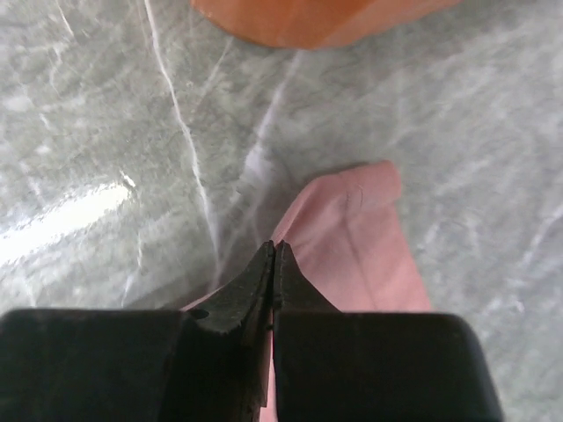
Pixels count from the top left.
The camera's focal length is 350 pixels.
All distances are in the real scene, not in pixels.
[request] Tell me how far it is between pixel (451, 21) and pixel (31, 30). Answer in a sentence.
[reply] Pixel (451, 21) and pixel (31, 30) sit about 7.5 inches from each other.
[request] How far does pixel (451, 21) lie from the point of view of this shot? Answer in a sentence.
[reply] The distance from the camera to pixel (451, 21) is 7.0 inches.
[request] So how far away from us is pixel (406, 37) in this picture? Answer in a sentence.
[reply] The depth of pixel (406, 37) is 6.8 inches.
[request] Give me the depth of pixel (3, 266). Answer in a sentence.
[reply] From the lens, pixel (3, 266) is about 5.4 inches away.
